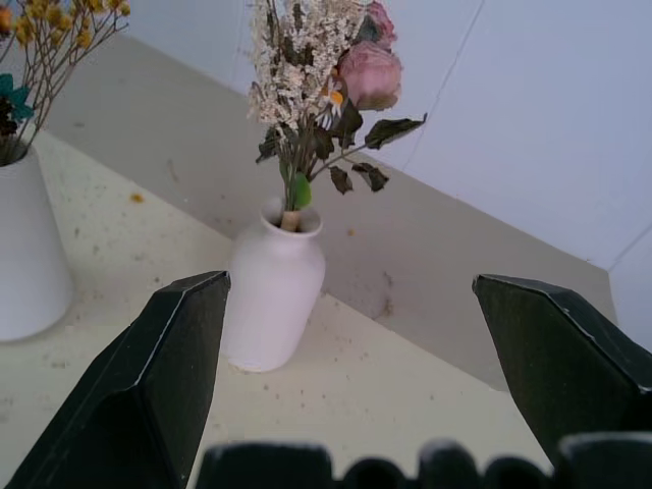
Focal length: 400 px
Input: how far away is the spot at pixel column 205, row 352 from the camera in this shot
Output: 8.4 cm
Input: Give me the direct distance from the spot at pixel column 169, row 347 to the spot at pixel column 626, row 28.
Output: 70.9 cm
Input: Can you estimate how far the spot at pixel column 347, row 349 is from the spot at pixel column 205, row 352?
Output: 32.2 cm
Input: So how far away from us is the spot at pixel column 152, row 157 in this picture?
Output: 54.6 cm
